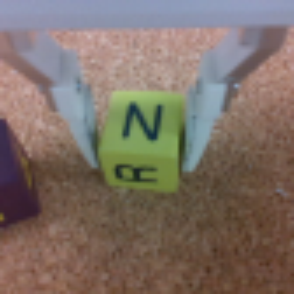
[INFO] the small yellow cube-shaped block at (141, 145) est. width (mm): 34
